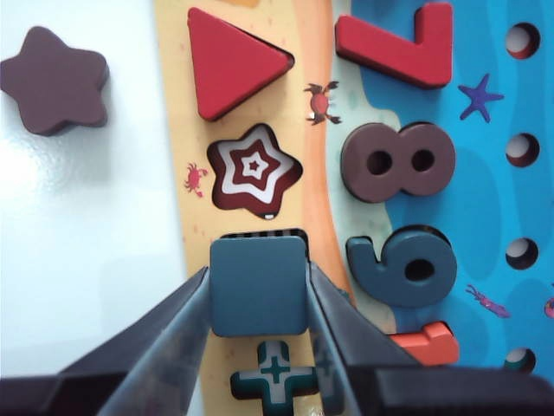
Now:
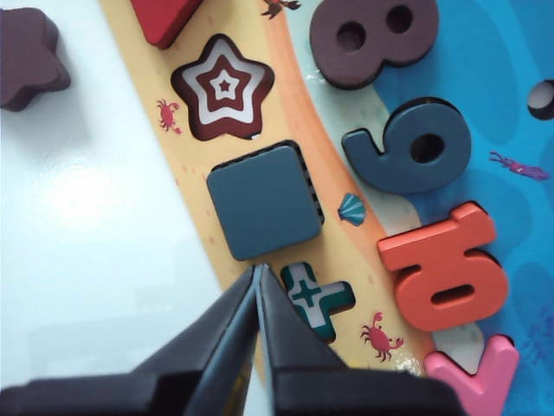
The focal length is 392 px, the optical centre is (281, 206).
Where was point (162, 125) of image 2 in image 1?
[186, 185]
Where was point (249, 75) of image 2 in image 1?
[279, 163]
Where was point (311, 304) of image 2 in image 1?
[276, 381]
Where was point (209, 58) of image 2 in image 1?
[247, 139]
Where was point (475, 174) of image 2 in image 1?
[451, 300]
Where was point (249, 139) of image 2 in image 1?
[263, 217]
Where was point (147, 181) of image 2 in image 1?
[155, 232]
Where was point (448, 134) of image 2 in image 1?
[439, 264]
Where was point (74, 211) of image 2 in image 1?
[70, 242]
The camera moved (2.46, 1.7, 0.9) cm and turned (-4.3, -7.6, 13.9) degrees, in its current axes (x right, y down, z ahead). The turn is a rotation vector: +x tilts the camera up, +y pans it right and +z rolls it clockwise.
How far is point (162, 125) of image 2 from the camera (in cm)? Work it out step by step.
Match in image 1: (186, 185)
Lens distortion: small
With the camera's turn undone = (186, 185) rotated by (4.3, 7.6, -13.9) degrees = (233, 173)
Parallax in x = 233 - 162 = 71 px
Pixels from centre = 233 - 281 = -48 px
Depth = (focal length * move right - pixels from centre * move ahead) / parallax = (392 * 2.46 - (-48) * 0.9) / 71 = (964.32 - (-43.2)) / 71 = 1007.52 / 71 = 14.2 cm
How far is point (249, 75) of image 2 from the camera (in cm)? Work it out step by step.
Match in image 1: (279, 163)
Lens distortion: small
With the camera's turn undone = (279, 163) rotated by (4.3, 7.6, -13.9) degrees = (317, 128)
Parallax in x = 317 - 249 = 68 px
Pixels from centre = 317 - 281 = 36 px
Depth = (focal length * move right - pixels from centre * move ahead) / parallax = (392 * 2.46 - 36 * 0.9) / 68 = (964.32 - 32.4) / 68 = 931.92 / 68 = 13.7 cm
